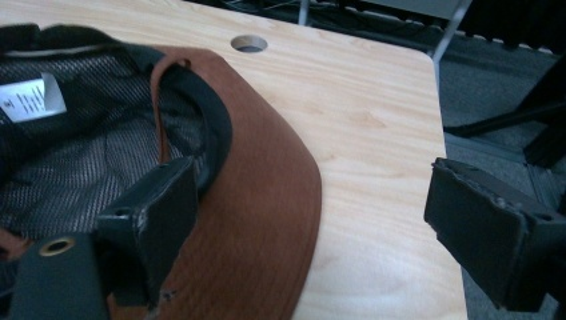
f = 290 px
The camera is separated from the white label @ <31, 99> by 8 inches.
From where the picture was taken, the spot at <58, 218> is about 8 inches away.
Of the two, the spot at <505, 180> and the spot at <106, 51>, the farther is the spot at <505, 180>.
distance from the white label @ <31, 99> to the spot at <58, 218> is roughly 3 inches
